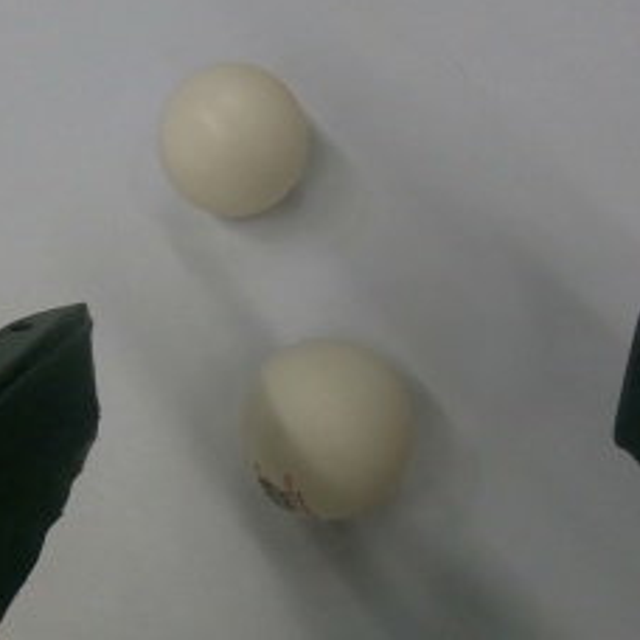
ok so the marked ball at (327, 430) and the plain ball at (237, 138), which one is further away from the camera in this shot
Reply in plain English.
That would be the plain ball.
Am I right that the marked ball at (327, 430) is wider than 7 cm? (Y/N)
N
